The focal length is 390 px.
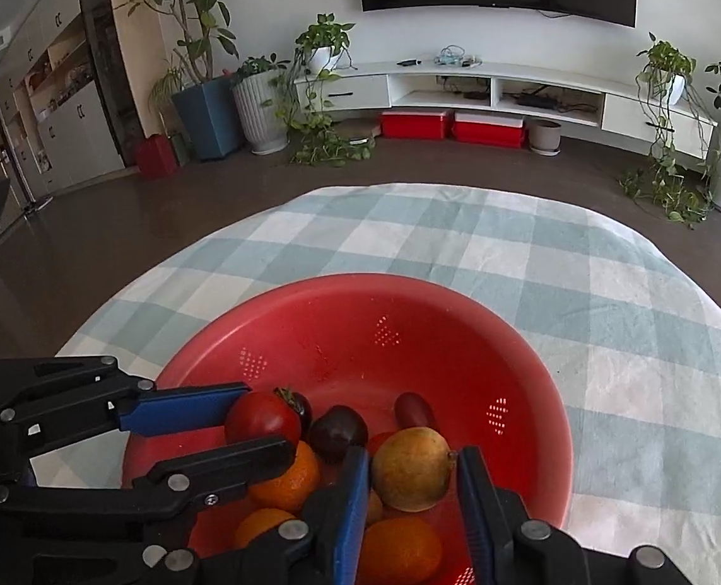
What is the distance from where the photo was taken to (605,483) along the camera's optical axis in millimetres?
150

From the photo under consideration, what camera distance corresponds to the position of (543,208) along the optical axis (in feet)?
1.18

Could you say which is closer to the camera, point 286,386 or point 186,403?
point 186,403

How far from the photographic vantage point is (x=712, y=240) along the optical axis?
105.9cm

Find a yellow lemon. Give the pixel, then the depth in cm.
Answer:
(410, 474), 10.5 cm

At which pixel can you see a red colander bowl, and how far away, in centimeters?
[316, 326], 22.0 centimeters

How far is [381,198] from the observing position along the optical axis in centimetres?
40.9

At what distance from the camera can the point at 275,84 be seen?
193.1 cm

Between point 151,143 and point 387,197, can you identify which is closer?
point 387,197

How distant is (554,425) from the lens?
128 mm

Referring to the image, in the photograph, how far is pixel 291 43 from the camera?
76.51 inches

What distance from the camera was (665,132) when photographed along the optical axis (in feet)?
3.82

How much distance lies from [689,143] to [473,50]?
1.15m

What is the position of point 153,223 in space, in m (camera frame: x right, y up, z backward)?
(-1.104, 0.406, -1.840)

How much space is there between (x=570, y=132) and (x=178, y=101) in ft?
7.64

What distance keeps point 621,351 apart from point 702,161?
1802 mm

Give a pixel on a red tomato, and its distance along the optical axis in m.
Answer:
(259, 420), 0.141 m

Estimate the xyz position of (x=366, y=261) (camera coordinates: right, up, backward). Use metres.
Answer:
(0.004, 0.026, -0.325)

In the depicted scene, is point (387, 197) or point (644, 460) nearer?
point (644, 460)

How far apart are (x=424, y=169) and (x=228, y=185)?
1.03 metres

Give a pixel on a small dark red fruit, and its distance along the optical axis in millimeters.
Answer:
(413, 408), 191 millimeters

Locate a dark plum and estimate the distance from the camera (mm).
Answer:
[338, 430], 180 mm
